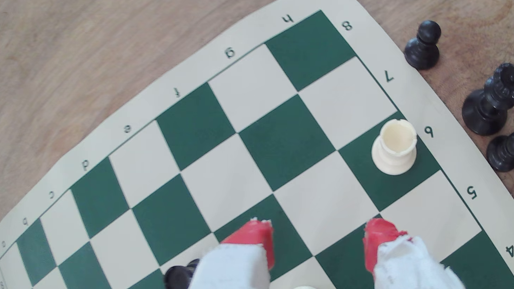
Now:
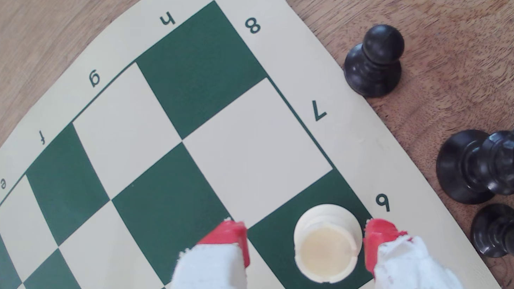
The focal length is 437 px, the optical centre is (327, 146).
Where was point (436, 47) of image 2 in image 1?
[460, 42]
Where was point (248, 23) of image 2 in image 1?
[344, 24]
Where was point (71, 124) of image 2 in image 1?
[206, 83]
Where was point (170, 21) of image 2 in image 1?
[289, 20]
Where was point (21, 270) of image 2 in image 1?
[136, 195]
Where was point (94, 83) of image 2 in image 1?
[229, 56]
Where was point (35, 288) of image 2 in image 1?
[149, 209]
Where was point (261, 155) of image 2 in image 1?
[352, 102]
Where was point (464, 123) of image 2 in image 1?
[479, 86]
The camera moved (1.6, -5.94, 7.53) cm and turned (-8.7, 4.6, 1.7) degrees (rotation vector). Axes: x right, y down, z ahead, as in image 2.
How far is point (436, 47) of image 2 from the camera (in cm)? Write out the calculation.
Match in image 1: (460, 42)
Lens distortion: too large to triangulate
Depth by eye: about 14.4 cm
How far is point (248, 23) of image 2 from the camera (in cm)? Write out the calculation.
Match in image 1: (344, 24)
Lens distortion: too large to triangulate
Depth by eye: about 14.6 cm
